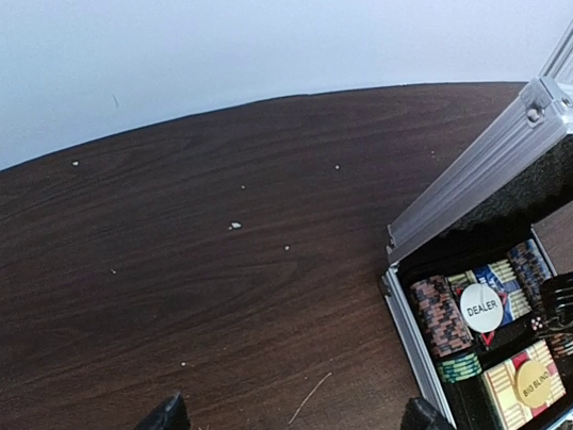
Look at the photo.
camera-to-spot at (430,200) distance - 23.5 centimetres
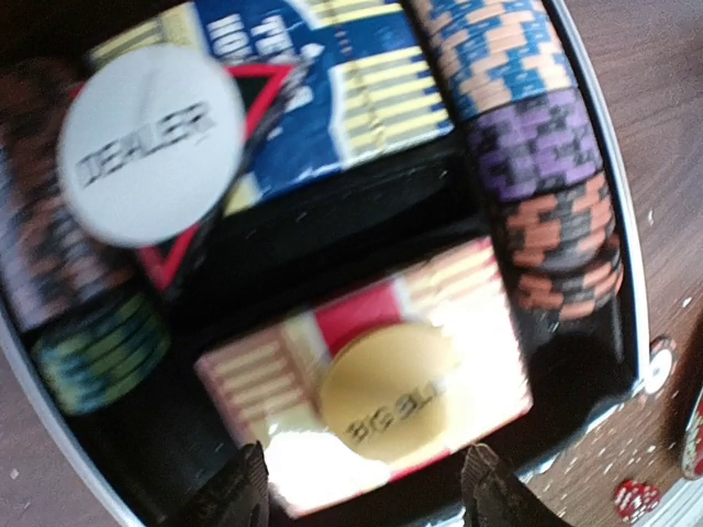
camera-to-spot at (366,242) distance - 11.6 centimetres
